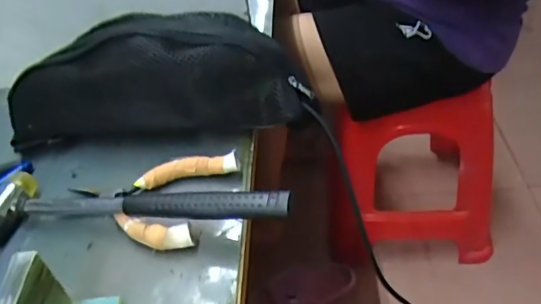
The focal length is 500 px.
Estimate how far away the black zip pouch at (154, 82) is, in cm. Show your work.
Edge pixels: (7, 98), (294, 72)
Real span ≈ 26.1 cm
Apparent span = sqrt((294 - 7)^2 + (98 - 72)^2) = 288 px
Distance from the camera = focal length * real span / apparent span = 500 * 26.1 / 288 = 45.3 cm
